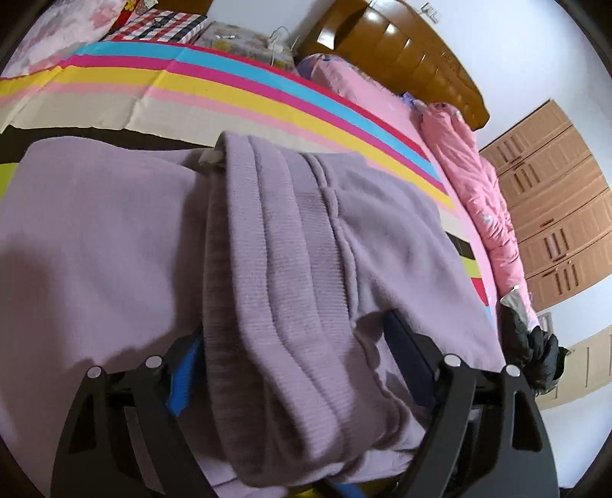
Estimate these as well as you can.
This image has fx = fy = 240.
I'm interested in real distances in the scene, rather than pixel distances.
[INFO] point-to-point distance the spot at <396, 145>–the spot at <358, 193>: 36.5 centimetres.
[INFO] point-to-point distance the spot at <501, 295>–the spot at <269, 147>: 113.6 centimetres.
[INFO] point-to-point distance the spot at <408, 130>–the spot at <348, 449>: 116.6 centimetres.
